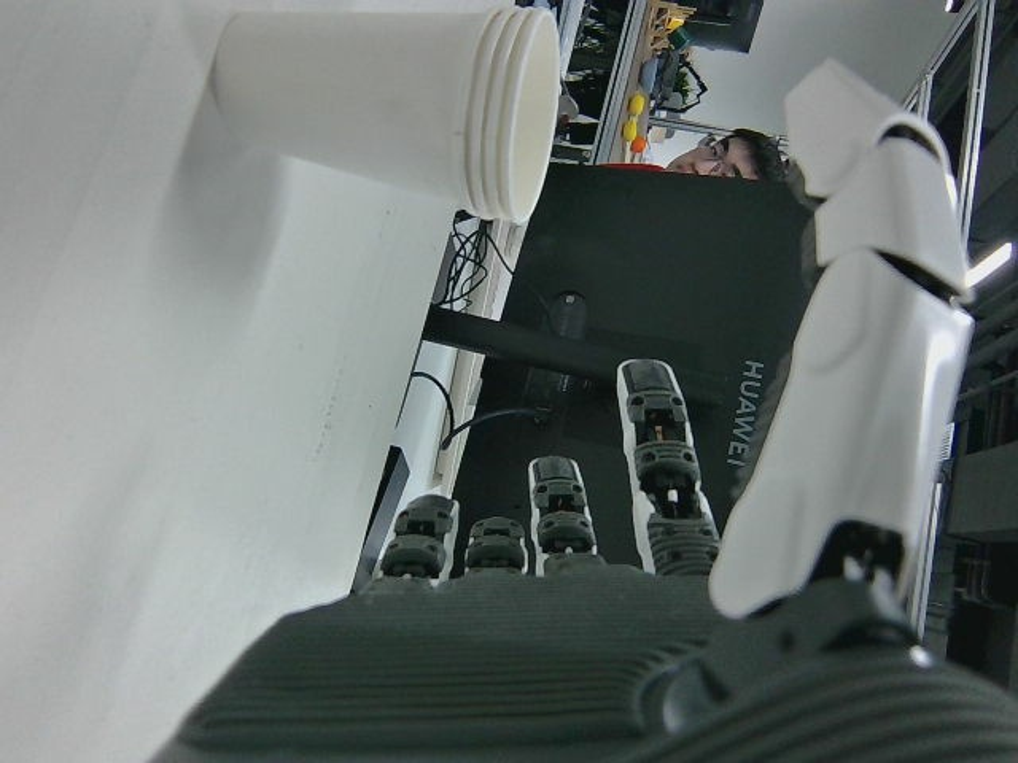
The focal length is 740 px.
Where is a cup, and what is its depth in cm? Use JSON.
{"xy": [436, 104], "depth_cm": 25.8}
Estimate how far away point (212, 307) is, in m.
0.32
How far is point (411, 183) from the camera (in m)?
0.29
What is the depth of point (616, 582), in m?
0.10
